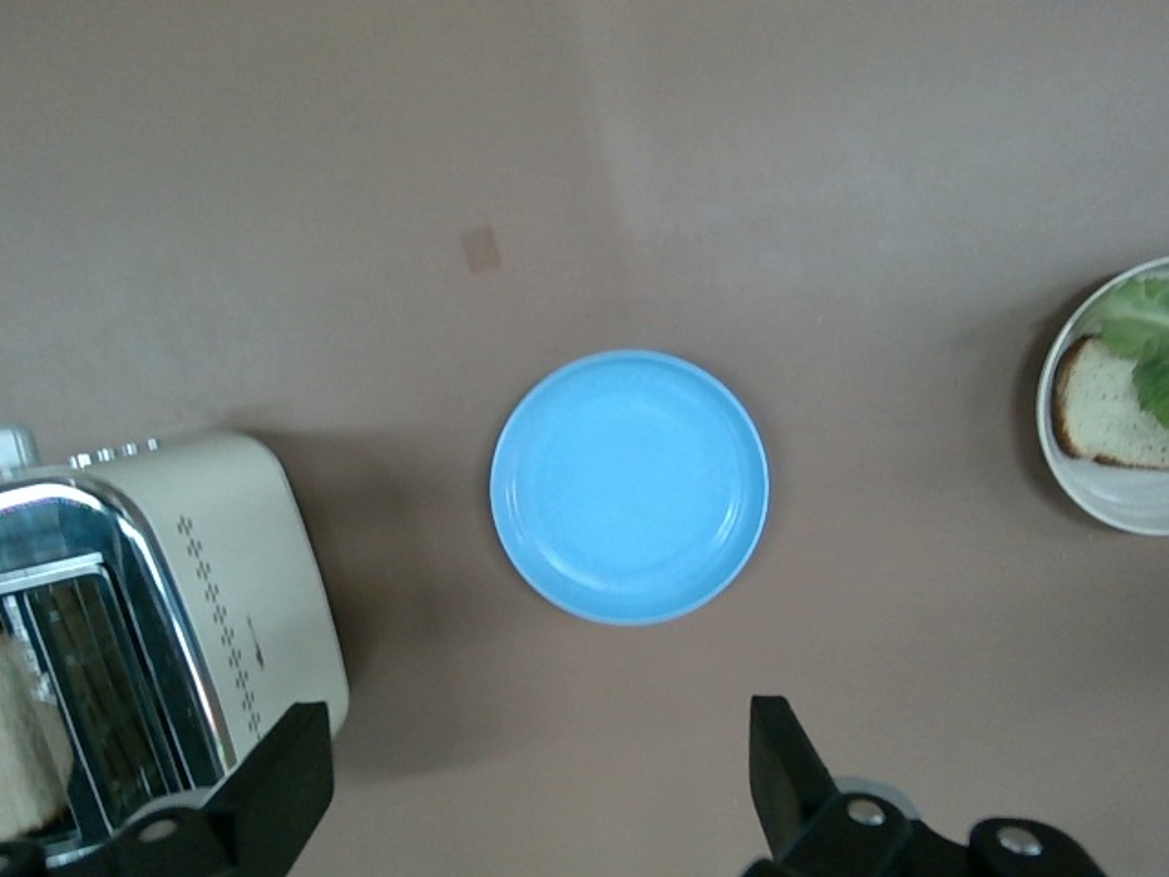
the plate at <631, 461> physical width = 7.8 inches
the toaster/the slice at <1102, 424> closer to camera = the toaster
depth of the plate at <631, 461> = 20.4 inches
